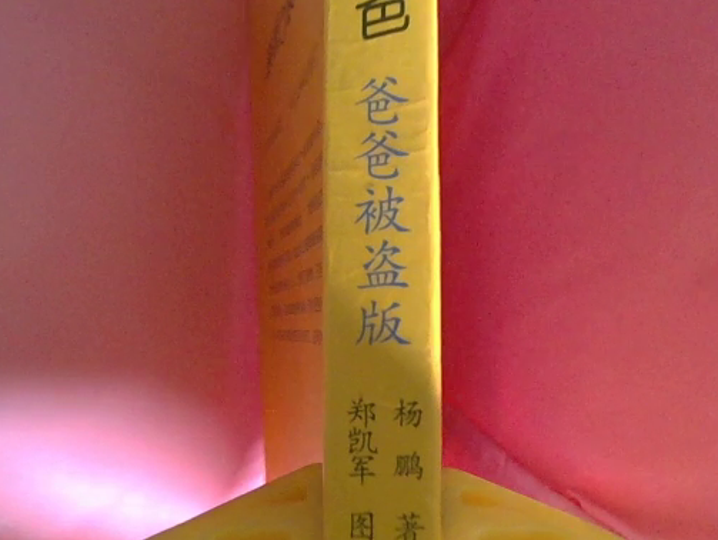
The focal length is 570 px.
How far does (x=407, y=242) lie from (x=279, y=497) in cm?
4.2

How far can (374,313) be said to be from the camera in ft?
0.205

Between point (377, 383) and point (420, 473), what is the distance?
0.035 ft

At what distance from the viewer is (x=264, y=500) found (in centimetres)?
7.7

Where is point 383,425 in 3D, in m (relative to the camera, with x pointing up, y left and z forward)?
(-0.017, -0.003, 0.061)

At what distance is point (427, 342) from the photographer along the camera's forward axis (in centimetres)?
6.2

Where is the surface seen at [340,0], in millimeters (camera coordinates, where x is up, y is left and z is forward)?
(31, 2, 66)

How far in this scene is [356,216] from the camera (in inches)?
2.50

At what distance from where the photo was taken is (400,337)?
0.062m

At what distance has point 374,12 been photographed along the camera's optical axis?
0.065m

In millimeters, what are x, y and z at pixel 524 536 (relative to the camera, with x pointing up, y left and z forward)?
(-34, -21, 69)

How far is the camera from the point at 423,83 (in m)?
0.063

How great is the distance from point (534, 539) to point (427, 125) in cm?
5.2

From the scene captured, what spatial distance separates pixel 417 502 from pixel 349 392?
14 mm

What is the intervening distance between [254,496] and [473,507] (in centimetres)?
3.1

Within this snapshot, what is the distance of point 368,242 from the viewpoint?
63 mm

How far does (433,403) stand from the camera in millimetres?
61
